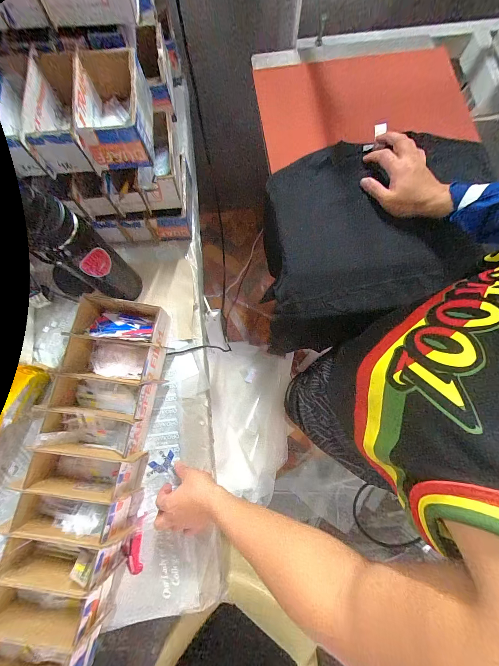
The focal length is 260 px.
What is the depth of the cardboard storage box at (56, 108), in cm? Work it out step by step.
Edge pixels: (31, 51), (55, 176)
Physical size ≈ 20.7 cm
Size in the image = √((55 − 31)² + (176 − 51)²) = 127 px
Distance = focal length × physical size ÷ size in the image = 260 × 20.7 ÷ 127 = 42.4 cm
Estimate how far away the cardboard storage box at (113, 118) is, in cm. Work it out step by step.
Edge pixels: (111, 49), (113, 169)
Physical size ≈ 19.2 cm
Size in the image = √((113 − 111)² + (169 − 49)²) = 120 px
Distance = focal length × physical size ÷ size in the image = 260 × 19.2 ÷ 120 = 41.6 cm
